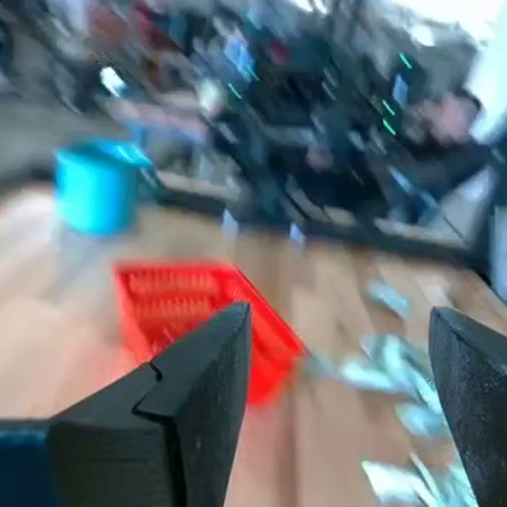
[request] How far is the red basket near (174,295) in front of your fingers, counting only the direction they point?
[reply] 29.7 cm
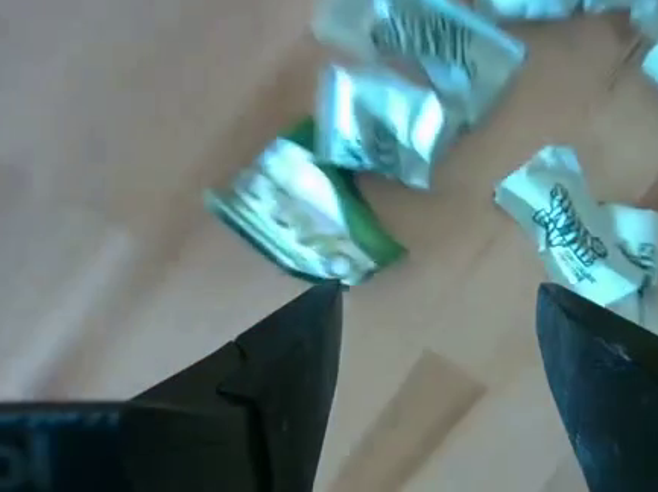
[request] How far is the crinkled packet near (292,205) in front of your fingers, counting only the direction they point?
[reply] 3.6 cm
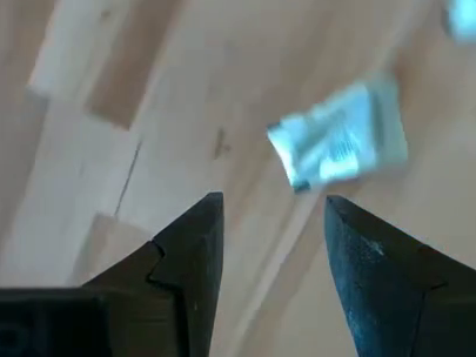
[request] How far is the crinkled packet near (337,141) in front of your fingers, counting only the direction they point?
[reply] 6.0 cm
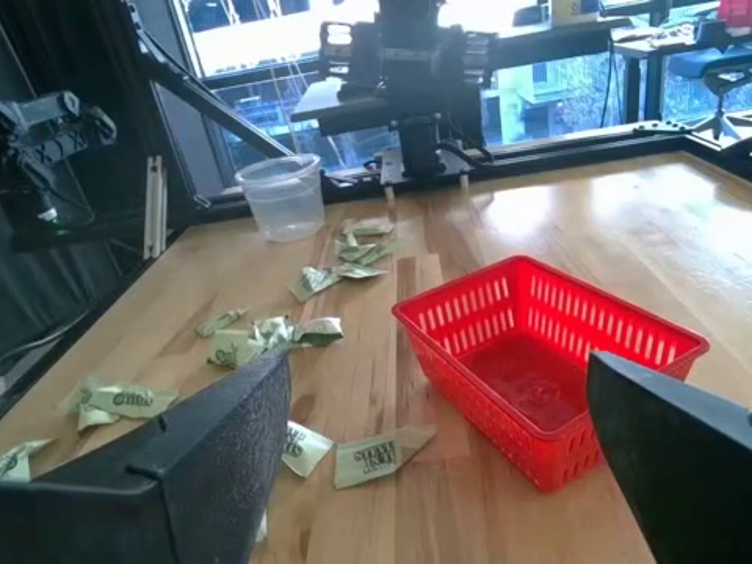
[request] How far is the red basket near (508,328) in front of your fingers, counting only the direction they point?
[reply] 25.4 cm
